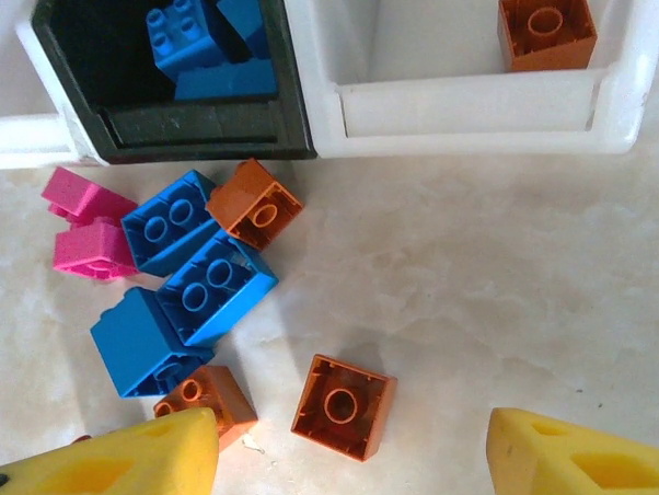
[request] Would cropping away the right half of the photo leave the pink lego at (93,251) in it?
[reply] yes
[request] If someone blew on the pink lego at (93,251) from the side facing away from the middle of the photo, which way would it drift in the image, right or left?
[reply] right
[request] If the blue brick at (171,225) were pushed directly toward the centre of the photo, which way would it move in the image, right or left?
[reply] right
